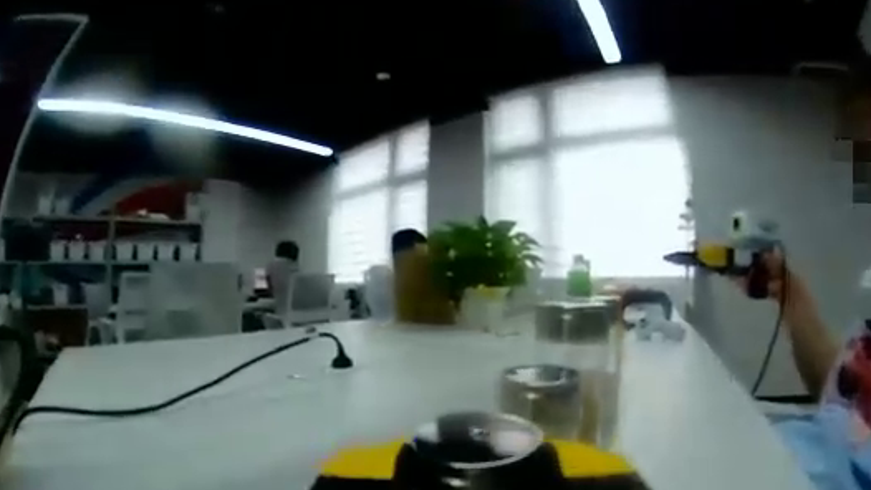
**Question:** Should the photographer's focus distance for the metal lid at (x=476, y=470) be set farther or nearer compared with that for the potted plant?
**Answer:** nearer

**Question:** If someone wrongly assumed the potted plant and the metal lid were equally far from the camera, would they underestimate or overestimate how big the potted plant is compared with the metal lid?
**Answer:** underestimate

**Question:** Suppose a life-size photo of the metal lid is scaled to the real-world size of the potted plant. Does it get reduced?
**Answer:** no

